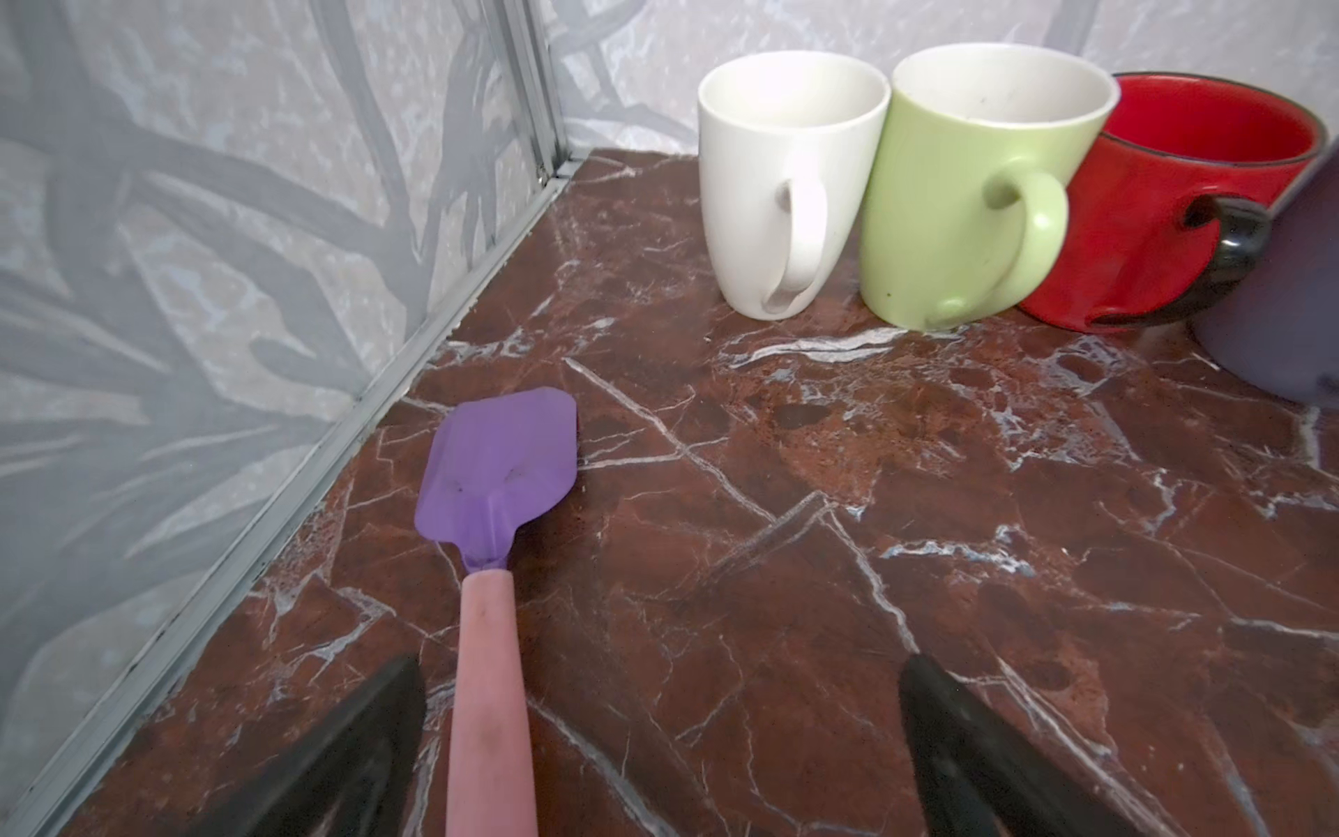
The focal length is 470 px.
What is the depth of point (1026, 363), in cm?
23.8
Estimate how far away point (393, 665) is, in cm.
8.9
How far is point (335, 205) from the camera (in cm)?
28.5
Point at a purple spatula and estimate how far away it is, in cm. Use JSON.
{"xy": [499, 475], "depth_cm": 18.9}
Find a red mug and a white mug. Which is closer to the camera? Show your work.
Red mug: pixel (1155, 248), depth ≈ 20.2 cm
White mug: pixel (792, 111), depth ≈ 23.6 cm
Comparison: 20.2 < 23.6
Closer: red mug
